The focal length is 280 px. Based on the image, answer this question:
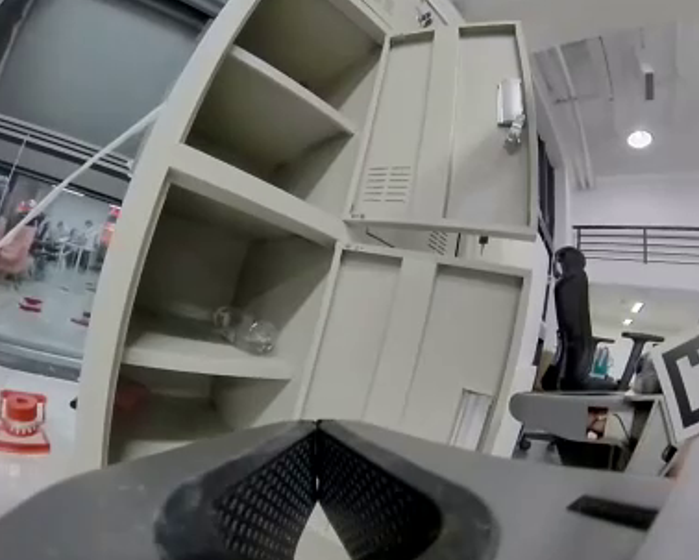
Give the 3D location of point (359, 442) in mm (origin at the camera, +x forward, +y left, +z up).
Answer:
(90, -4, -57)

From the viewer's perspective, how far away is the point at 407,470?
0.233 feet

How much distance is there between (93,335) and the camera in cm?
20.3

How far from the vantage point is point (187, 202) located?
0.44 meters

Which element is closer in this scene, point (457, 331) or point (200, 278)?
point (457, 331)

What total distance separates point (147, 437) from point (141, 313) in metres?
0.25

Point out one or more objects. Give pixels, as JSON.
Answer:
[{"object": "open shelves", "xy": [222, 350]}]

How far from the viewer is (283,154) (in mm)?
615

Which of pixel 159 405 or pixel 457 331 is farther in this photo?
pixel 159 405

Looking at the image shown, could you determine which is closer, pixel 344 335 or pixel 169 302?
pixel 344 335

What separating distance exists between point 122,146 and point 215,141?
1.612ft

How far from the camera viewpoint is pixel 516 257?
850mm

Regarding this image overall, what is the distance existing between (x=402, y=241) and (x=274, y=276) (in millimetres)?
264

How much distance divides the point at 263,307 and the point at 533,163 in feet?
1.73

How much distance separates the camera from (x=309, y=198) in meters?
0.54

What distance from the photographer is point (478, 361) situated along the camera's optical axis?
1.045 ft

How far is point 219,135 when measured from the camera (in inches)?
22.11

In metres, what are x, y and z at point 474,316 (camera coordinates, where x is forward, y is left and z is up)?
(0.329, -0.152, -0.045)
